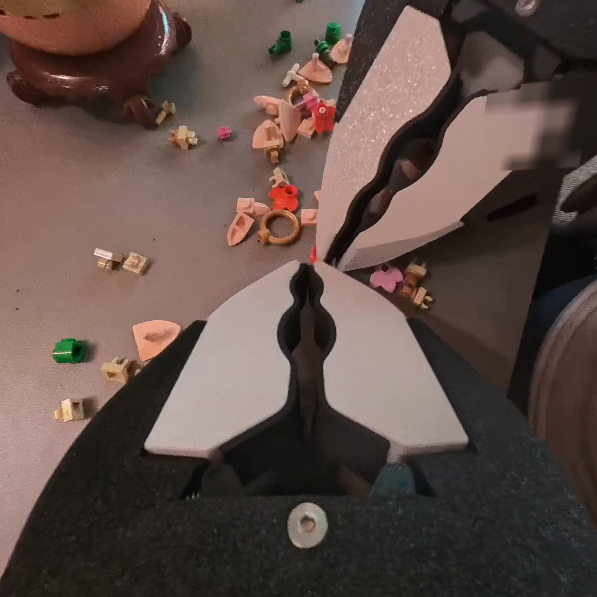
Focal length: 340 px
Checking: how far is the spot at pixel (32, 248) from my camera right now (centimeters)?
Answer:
Around 15.8 centimeters.
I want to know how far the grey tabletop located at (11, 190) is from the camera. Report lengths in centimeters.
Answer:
Around 16.7 centimeters.
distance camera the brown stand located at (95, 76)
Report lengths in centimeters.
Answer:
Around 15.7 centimeters.
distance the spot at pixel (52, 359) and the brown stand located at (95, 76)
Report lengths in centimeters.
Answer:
Around 12.9 centimeters.
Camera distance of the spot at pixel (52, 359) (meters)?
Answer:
Around 0.144 meters.
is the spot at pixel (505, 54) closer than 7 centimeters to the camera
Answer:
No.
